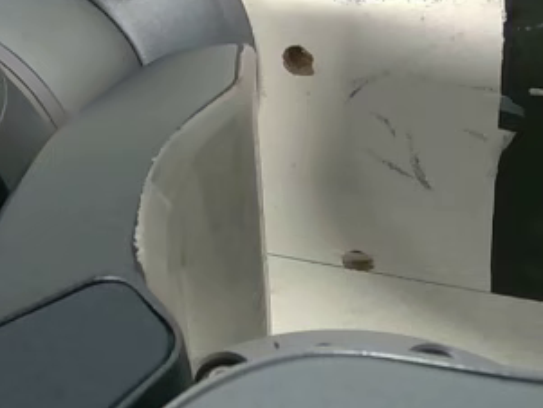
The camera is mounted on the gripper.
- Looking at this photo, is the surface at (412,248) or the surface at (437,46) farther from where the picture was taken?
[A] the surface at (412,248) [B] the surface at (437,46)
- [A] the surface at (412,248)
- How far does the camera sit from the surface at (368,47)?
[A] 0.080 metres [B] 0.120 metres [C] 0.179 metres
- [C] 0.179 metres
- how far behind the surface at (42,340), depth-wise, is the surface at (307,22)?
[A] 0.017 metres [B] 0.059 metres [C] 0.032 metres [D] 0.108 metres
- [D] 0.108 metres
